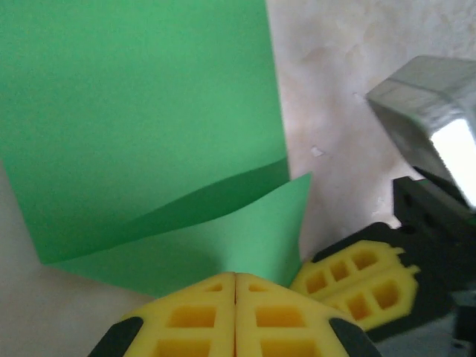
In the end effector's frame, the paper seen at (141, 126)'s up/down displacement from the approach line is 4.8 centimeters up.
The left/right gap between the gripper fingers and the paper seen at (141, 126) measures 2.9 centimeters to the left.
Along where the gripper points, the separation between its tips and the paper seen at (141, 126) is 1.8 centimeters.
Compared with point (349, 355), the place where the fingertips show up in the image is higher.
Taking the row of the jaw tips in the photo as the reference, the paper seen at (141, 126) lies above it.
